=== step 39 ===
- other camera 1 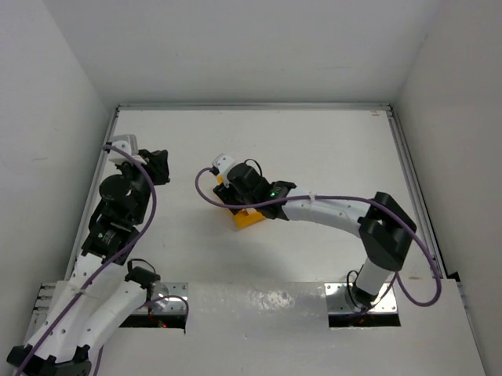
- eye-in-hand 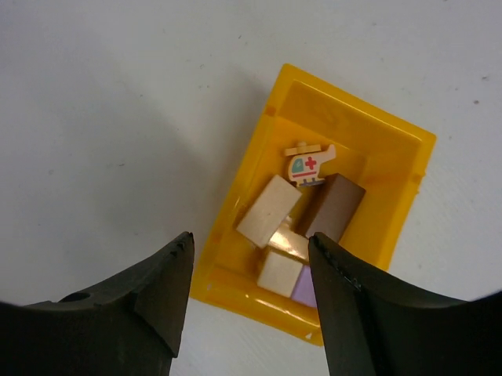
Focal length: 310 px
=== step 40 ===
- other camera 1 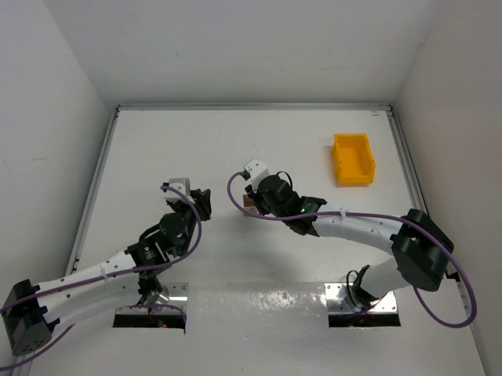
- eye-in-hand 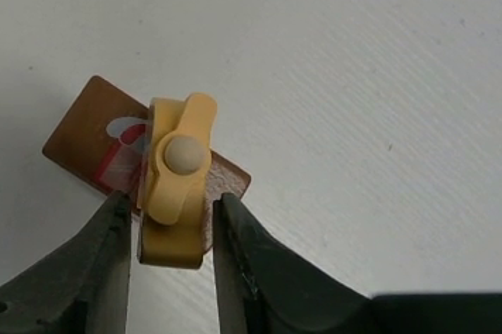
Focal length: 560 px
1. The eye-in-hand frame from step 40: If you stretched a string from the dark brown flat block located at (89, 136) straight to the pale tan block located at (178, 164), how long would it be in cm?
4.3 cm.
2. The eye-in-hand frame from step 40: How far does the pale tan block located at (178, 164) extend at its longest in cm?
4.2 cm.
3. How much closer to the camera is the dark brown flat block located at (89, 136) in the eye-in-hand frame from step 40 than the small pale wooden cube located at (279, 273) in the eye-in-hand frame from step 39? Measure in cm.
7.3 cm.
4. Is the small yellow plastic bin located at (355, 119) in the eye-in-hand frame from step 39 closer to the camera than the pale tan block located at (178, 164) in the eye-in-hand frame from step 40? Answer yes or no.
No.
